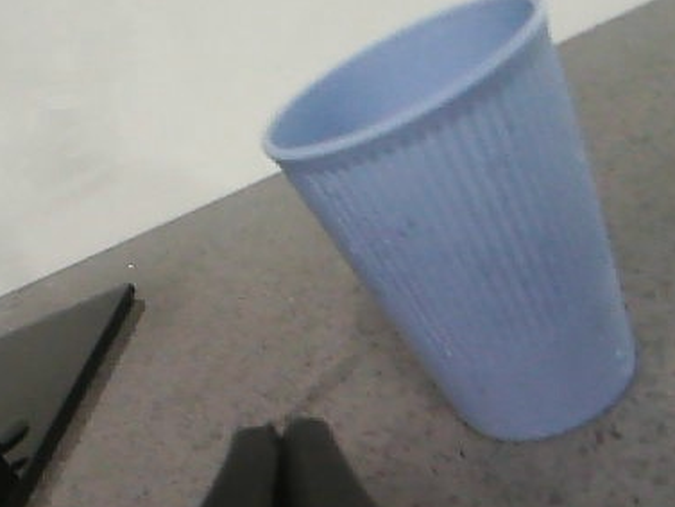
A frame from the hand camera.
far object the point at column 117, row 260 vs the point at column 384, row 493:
the point at column 117, row 260
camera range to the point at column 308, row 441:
105 millimetres
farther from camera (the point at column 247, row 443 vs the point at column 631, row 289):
the point at column 631, row 289
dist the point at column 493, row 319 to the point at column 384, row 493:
72 millimetres
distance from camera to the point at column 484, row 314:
231 millimetres
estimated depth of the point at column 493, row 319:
232 millimetres
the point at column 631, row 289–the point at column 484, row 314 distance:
89 millimetres
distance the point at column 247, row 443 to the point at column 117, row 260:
502 millimetres
